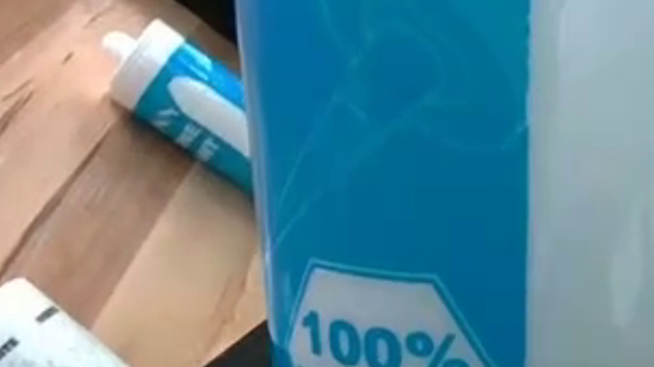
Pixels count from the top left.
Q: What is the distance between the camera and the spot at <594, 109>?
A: 5.8 centimeters.
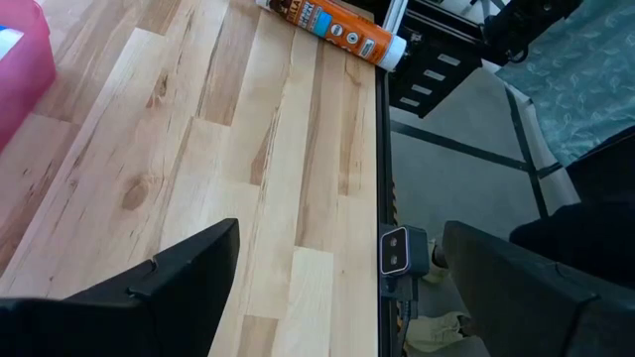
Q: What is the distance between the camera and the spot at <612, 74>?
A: 181.6 centimeters.
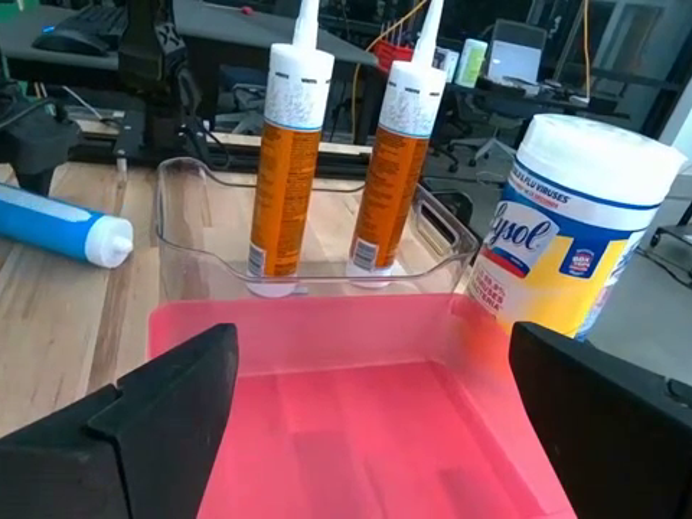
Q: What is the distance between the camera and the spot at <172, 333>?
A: 30.3 centimeters.
